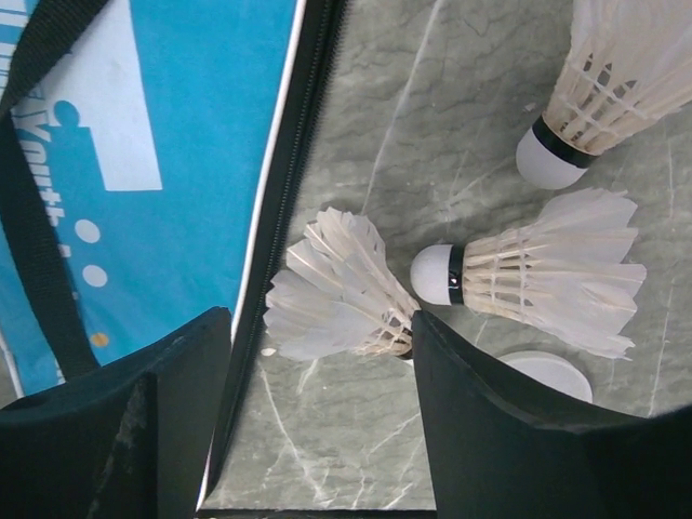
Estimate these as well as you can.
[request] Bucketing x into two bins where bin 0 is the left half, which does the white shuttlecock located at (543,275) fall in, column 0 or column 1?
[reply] column 1
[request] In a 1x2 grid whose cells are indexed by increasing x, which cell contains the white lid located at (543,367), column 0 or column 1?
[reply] column 1
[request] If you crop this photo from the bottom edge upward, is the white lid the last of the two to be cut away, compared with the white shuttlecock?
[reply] no
